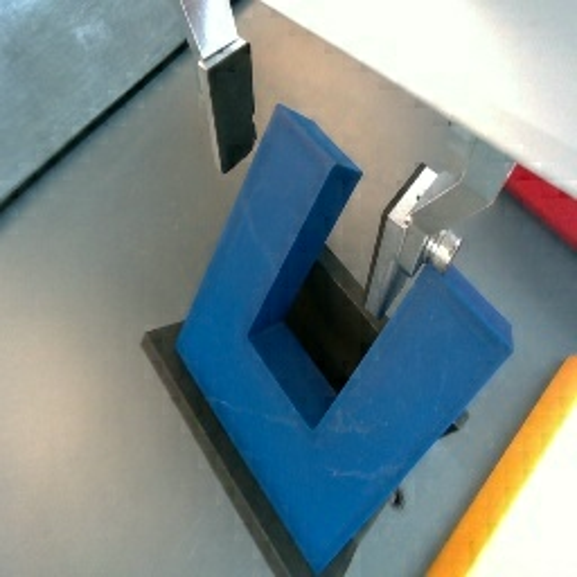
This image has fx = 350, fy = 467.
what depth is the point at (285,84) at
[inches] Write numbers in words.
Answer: Ten inches.
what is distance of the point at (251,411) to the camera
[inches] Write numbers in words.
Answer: Six inches.
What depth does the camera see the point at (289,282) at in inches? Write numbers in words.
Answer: Six inches.
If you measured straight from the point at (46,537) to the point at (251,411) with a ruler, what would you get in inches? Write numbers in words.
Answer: Five inches.
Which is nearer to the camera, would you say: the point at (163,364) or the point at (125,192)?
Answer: The point at (163,364).
